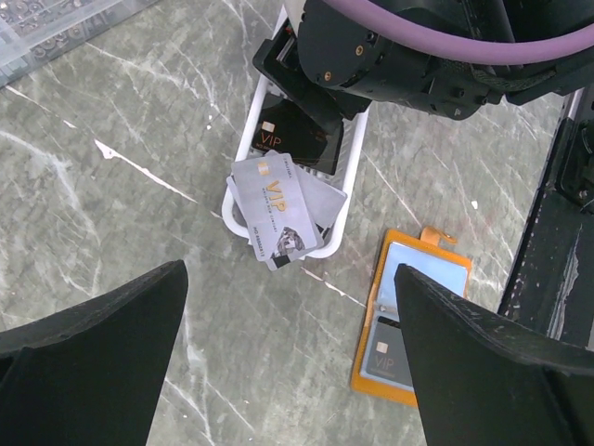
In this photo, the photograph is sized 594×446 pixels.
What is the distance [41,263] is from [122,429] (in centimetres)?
26.9

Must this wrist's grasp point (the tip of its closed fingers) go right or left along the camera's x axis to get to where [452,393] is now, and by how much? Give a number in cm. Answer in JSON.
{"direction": "right", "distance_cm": 3.8}

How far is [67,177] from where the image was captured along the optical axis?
336 mm

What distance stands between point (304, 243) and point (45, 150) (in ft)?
0.754

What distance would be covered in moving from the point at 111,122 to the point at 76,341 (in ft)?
1.057

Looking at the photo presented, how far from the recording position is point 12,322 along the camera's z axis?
0.992ft

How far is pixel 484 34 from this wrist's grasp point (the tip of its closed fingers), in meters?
0.144

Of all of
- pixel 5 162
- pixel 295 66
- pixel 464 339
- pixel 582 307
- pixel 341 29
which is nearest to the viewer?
pixel 464 339

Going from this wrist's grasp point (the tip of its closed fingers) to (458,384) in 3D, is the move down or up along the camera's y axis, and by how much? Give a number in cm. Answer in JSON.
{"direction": "down", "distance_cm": 1.7}

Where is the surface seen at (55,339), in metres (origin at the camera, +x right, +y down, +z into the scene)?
(-0.047, 0.022, 0.078)

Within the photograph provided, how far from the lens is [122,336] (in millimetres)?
99

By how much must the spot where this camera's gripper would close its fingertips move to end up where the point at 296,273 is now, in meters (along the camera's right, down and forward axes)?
(0.002, 0.029, 0.227)

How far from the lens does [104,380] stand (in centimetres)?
9.1

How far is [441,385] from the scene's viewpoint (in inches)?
3.85

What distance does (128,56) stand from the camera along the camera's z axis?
0.375m

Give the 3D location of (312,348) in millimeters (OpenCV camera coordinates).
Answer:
(14, 115, 365)

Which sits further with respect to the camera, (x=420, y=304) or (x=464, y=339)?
(x=420, y=304)

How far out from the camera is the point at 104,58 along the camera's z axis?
368 mm

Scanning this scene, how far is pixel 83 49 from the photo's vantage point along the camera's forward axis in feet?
1.194

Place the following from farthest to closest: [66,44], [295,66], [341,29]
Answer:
[66,44] > [295,66] > [341,29]

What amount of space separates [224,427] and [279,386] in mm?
55

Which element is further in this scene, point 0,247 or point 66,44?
point 66,44

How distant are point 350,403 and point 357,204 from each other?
19.0 centimetres

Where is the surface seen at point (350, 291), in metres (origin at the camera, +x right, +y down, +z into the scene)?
(0.052, 0.066, 0.388)

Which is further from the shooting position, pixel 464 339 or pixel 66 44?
pixel 66 44

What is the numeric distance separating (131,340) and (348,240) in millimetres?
311

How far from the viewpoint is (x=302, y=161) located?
15.20 inches
